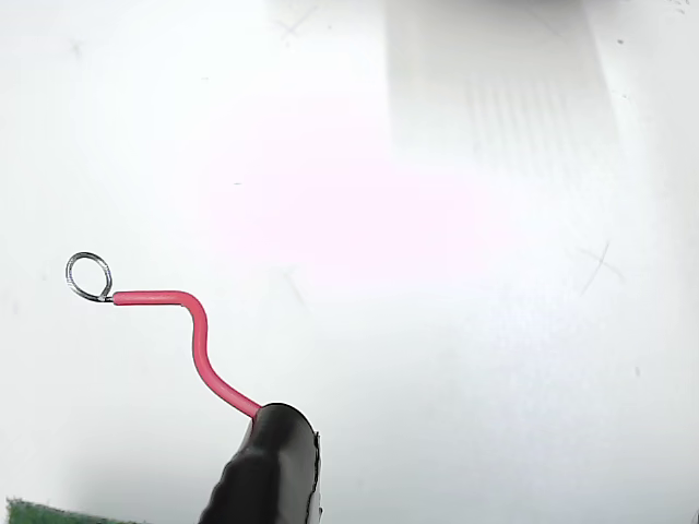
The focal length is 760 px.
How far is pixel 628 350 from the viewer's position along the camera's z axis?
9.18 inches

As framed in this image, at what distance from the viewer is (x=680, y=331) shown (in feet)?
0.770

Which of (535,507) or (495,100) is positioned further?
(495,100)

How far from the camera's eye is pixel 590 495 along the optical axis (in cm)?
21.7

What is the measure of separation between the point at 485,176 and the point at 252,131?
86 mm

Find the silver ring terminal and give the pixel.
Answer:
(89, 276)

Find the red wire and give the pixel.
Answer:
(196,338)

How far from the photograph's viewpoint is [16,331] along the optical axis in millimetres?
246

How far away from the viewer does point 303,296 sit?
0.247m

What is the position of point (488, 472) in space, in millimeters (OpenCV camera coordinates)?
(37, 64, 223)

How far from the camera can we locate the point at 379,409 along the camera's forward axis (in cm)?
23.2

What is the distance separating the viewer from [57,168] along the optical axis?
0.889 ft

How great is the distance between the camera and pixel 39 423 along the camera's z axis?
23.3cm

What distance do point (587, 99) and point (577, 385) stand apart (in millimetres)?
112

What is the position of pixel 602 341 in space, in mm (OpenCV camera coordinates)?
(76, 25, 235)

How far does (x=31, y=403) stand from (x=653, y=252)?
225 millimetres

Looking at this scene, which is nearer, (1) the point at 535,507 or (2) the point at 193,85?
(1) the point at 535,507

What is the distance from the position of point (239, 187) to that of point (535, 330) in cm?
11.4
